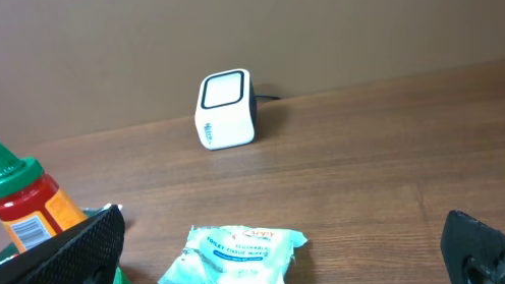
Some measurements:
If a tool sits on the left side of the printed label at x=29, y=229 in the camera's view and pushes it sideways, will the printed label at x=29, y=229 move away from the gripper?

no

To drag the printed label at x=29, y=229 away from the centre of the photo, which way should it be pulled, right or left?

left

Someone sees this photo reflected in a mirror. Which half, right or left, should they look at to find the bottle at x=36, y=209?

right

